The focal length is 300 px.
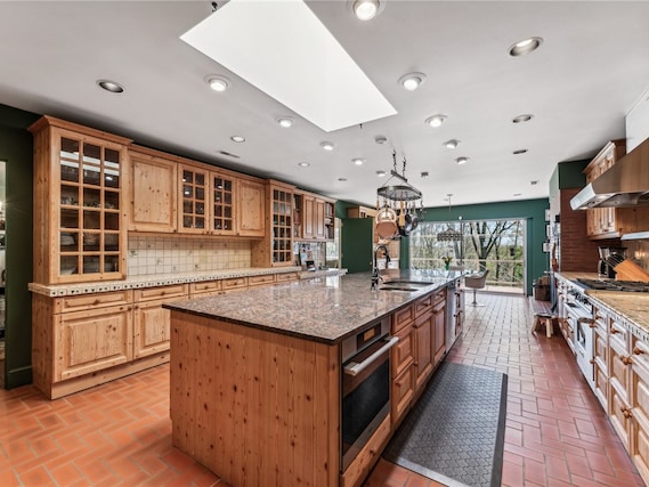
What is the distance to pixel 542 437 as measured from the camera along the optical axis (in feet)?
6.66

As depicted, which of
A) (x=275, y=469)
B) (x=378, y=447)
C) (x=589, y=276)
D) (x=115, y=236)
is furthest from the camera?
(x=589, y=276)

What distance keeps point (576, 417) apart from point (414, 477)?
58.4 inches

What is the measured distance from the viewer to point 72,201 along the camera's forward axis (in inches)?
105

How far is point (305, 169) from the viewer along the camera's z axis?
4576 millimetres

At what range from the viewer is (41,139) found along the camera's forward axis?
2.57 metres

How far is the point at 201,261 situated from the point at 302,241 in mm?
2024

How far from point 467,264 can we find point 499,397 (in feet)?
23.9

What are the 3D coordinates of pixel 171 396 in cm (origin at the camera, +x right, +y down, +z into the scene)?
(-96, 96, 183)

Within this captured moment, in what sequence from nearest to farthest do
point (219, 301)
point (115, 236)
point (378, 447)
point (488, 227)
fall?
point (378, 447), point (219, 301), point (115, 236), point (488, 227)

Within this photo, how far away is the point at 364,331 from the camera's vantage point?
1.51 metres

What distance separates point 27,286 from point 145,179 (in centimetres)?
147

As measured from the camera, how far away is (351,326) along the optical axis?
142cm

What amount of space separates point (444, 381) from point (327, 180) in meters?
3.63

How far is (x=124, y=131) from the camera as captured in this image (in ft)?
9.90

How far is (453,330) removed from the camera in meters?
3.55

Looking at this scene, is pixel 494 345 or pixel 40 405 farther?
pixel 494 345

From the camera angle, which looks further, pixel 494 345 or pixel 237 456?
pixel 494 345

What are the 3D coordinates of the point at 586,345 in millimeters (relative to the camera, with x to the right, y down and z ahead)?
(2217, 861, 2621)

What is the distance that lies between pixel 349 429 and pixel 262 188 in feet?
13.5

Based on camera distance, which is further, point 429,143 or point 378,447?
point 429,143

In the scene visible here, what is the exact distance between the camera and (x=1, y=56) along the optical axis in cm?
178

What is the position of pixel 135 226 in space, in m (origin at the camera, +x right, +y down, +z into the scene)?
(-2.08, -0.19, 3.18)
